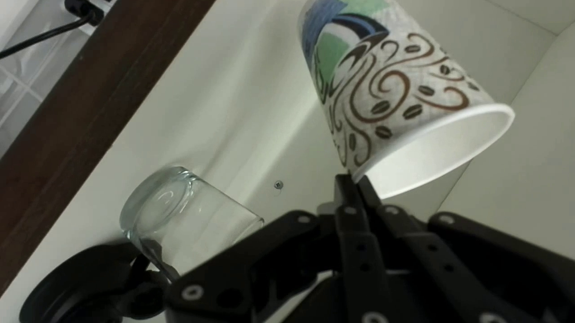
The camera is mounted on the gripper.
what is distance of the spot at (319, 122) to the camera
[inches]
Depth: 19.3 inches.
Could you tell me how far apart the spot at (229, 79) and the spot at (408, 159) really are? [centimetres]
It's about 14.7 centimetres.
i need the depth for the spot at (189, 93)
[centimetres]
Maybe 22.5 centimetres.
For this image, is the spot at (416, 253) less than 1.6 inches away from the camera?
no
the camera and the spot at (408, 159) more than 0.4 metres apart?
no
